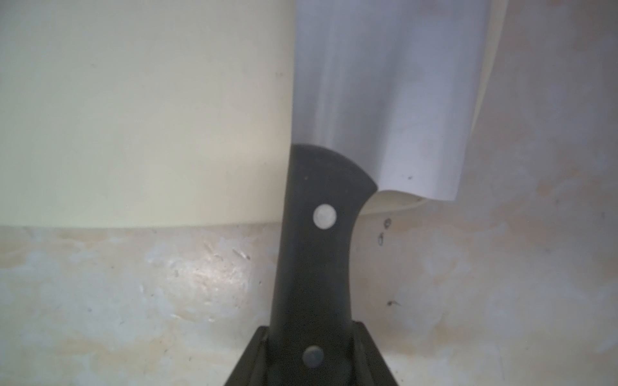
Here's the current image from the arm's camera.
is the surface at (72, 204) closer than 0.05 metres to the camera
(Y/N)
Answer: N.
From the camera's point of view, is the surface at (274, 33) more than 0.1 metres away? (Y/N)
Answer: N.
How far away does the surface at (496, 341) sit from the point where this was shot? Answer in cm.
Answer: Approximately 10.2 centimetres.
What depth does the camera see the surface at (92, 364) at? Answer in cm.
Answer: Approximately 10.4 centimetres.
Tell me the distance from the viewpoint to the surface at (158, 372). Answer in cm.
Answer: Approximately 10.4 centimetres.
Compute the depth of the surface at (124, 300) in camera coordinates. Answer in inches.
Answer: Approximately 3.8 inches.
